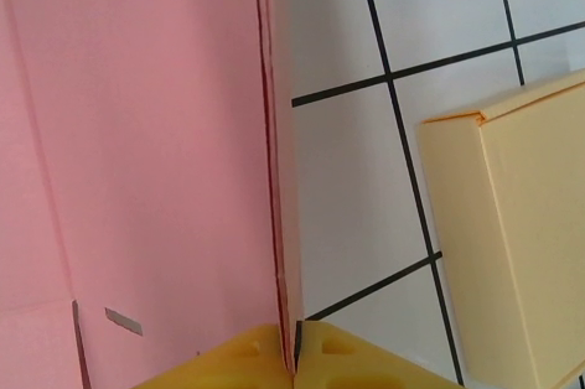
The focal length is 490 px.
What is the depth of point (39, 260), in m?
0.17
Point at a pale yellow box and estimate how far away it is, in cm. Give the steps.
Location: (523, 179)
Endpoints: (507, 94), (567, 383)
Size in the image = √((567 - 507)² + (383 - 94)²) = 295 px
Physical size ≈ 15.0 cm
Depth = focal length · physical size / size in the image = 490 · 15.0 / 295 = 24.9 cm
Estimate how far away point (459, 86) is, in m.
0.27
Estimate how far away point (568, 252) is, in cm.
25.0
